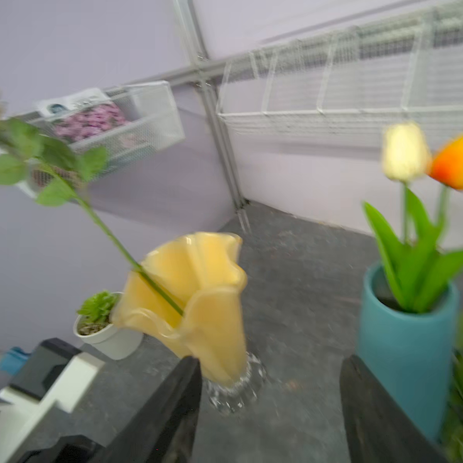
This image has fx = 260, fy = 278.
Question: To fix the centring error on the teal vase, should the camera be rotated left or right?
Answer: right

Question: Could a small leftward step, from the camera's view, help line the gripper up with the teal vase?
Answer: no

